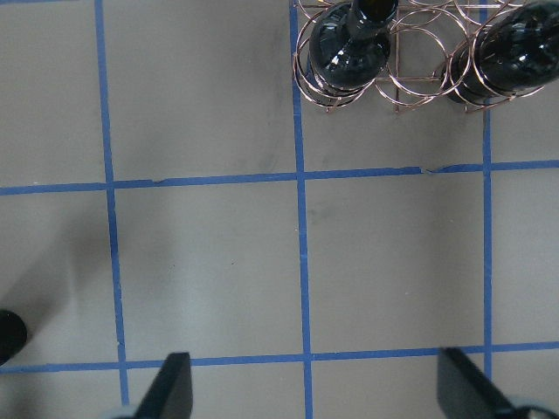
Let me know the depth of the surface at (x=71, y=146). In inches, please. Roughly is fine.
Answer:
20 inches
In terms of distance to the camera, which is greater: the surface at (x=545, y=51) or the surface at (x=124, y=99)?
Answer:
The surface at (x=124, y=99)
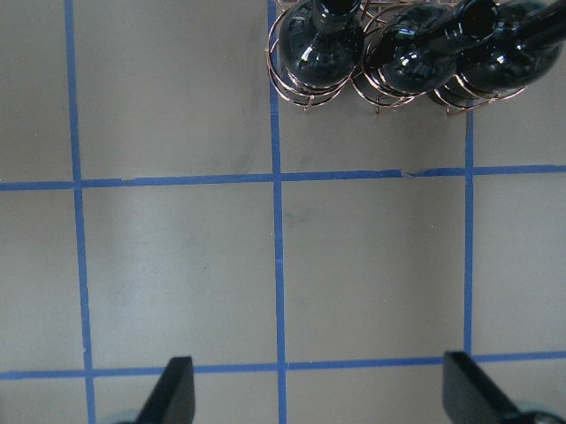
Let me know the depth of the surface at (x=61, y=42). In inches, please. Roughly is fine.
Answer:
19 inches
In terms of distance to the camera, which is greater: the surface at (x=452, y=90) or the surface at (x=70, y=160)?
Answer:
The surface at (x=70, y=160)
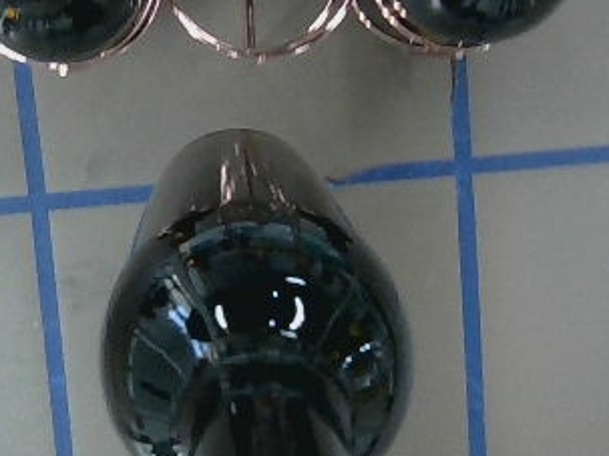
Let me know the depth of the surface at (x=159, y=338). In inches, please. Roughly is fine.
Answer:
8 inches
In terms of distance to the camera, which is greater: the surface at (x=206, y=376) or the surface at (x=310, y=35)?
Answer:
The surface at (x=310, y=35)
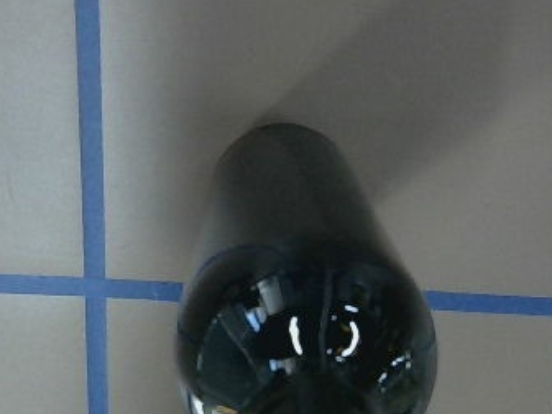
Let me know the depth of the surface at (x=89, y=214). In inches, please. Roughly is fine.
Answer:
14 inches
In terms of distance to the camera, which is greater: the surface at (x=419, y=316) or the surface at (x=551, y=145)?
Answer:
The surface at (x=551, y=145)
